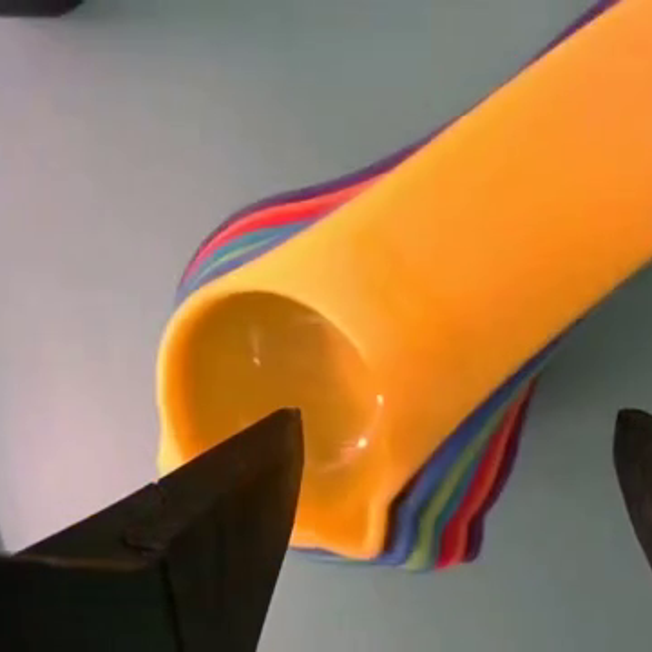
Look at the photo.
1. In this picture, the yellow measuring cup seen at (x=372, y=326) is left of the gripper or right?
Left
